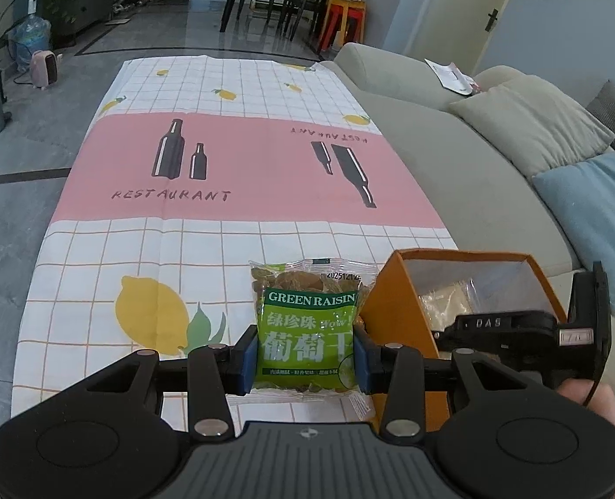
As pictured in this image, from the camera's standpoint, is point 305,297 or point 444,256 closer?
point 305,297

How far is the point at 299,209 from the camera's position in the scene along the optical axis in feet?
1.454

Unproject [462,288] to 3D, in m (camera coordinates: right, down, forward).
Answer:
(0.181, 0.045, 0.349)

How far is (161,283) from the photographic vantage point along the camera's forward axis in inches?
12.36

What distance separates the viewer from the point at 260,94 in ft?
2.213

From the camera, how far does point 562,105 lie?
734 mm

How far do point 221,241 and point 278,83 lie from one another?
55.3 centimetres

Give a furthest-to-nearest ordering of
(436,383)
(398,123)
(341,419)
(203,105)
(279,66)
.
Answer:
1. (279,66)
2. (398,123)
3. (203,105)
4. (341,419)
5. (436,383)

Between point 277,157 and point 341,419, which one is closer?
point 341,419

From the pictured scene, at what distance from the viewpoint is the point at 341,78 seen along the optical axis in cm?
92.6

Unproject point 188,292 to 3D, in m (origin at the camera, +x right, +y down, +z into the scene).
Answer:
(-0.122, 0.043, 0.317)

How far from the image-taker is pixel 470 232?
1.731 ft

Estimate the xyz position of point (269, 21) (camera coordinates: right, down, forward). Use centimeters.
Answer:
(-45.6, -275.2, 320.9)

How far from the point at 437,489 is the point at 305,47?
3228 mm

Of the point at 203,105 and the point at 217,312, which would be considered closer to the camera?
the point at 217,312

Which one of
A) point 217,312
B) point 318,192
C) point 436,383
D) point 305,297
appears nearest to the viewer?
point 436,383

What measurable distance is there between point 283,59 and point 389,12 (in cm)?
92.3

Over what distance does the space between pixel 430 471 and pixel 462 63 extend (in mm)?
3139

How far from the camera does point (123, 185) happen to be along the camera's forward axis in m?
0.388

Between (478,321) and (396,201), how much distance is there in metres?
0.338

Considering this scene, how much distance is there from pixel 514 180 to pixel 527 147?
13.9 centimetres

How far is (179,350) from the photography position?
0.901ft
